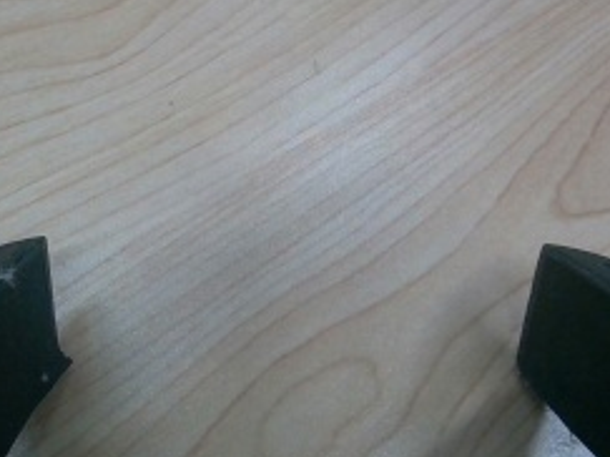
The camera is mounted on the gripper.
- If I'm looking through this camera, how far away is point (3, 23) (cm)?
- 13.1 cm
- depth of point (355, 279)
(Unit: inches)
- 4.3 in
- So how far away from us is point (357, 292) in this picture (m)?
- 0.108 m
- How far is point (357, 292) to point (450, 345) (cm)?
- 2.0 cm
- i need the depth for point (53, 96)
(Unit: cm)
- 12.2 cm
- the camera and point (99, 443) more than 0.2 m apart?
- nope
